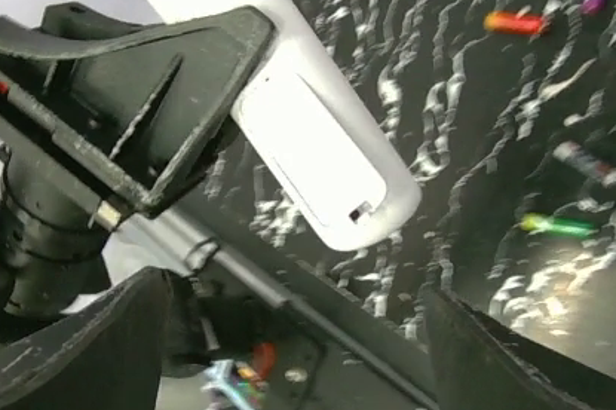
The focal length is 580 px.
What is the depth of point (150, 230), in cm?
74.3
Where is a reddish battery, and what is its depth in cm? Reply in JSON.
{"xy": [505, 23], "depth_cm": 41.6}
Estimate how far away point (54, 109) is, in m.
0.224
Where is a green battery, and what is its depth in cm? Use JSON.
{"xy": [535, 223], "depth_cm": 39.5}
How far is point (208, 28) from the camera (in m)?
0.204
